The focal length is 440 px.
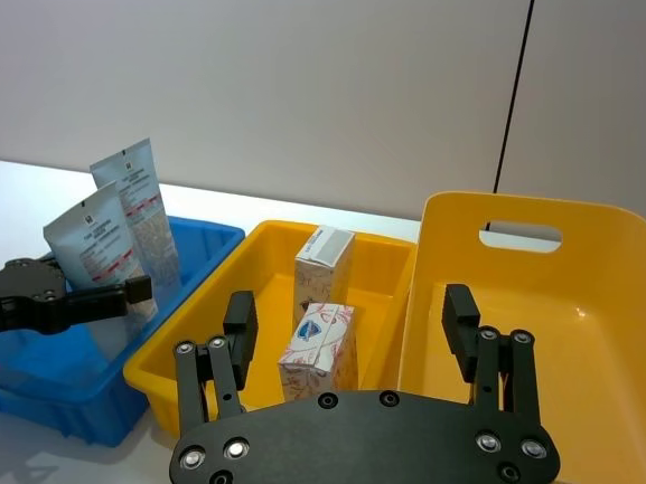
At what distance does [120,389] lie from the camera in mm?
334

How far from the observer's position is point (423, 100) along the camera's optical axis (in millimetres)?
522

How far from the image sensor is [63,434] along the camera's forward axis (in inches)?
13.89

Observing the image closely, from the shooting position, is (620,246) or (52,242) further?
(620,246)

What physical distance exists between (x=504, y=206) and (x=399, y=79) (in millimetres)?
200

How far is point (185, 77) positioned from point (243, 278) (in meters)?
0.329

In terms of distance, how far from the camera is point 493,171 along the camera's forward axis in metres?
0.554

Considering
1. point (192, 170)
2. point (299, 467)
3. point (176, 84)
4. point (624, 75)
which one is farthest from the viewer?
point (192, 170)

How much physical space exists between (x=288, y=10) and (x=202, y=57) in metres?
0.143

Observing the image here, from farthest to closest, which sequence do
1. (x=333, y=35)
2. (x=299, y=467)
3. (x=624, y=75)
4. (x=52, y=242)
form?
(x=333, y=35) → (x=624, y=75) → (x=52, y=242) → (x=299, y=467)

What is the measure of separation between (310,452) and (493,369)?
0.229 feet

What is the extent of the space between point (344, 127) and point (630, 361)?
40.7 cm

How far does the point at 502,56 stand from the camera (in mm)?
464

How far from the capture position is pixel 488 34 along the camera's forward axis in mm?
456

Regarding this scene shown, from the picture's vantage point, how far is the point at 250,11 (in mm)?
532

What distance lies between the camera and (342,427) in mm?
114

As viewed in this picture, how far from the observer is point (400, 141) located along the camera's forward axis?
56.7 centimetres

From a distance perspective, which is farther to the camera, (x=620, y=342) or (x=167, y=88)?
(x=167, y=88)

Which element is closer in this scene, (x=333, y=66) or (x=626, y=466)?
(x=626, y=466)

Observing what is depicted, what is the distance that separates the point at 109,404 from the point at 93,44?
0.536m

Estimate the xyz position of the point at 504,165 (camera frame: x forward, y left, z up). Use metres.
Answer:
(0.543, -0.226, 0.095)

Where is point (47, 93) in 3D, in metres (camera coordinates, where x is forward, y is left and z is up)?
(0.717, 0.444, 0.240)

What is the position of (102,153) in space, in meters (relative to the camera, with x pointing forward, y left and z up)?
(0.756, 0.376, 0.151)
